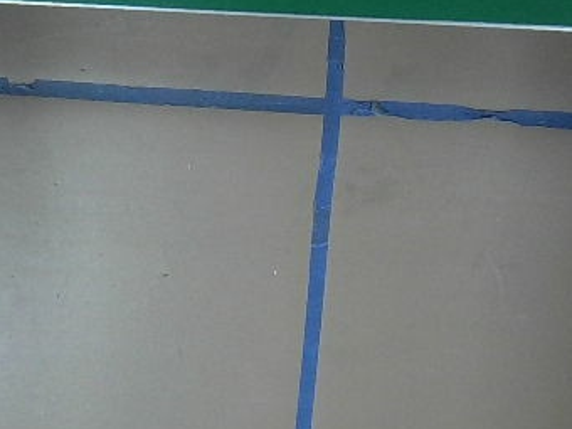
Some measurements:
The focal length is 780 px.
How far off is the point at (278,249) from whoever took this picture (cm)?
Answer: About 47.8 centimeters from the camera.
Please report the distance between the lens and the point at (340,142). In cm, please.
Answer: Depth: 46.5 centimeters.
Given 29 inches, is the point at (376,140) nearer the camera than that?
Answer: yep
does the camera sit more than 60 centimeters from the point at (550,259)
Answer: nope
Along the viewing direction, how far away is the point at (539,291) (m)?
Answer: Depth: 0.493 meters.
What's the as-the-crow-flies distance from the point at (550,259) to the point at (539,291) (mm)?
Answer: Estimated: 21 millimeters.
